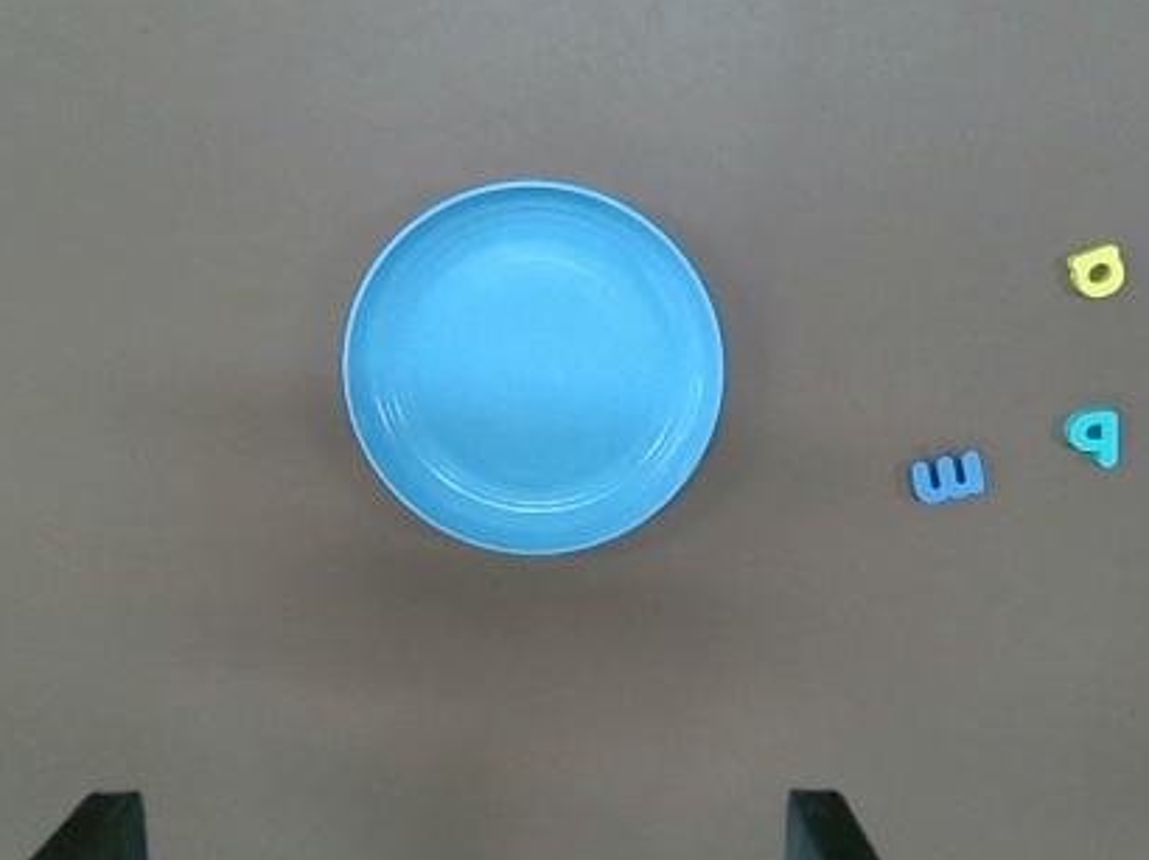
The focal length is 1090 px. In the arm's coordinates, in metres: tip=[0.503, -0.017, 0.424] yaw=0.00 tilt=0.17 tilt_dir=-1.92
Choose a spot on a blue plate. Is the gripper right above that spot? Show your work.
Blue plate: pixel (533, 348)
Going straight down, the gripper lands at: (565, 324)
Offset right in the image ≈ -0.017 m
Offset up in the image ≈ -0.012 m
Image right, in the arm's axes = (cos(yaw), sin(yaw)) = (cos(0.00), sin(0.00)) = (1.000, 0.000)
Image up, in the arm's axes = (-sin(yaw), cos(yaw)) = (0.000, 1.000)
Move = offset right × image right + offset up × image up = -0.017 × (1.000, 0.000) + (-0.012) × (0.000, 1.000) = (-0.017, -0.012) m
New position = tip + move = (0.503, -0.017) + (-0.017, -0.012) = (0.486, -0.029) m
Length of the move = √((-0.017)² + (-0.012)²) = 0.021 m
Lined up (within 0.02 m)? 0.021 ≥ 0.02, so no
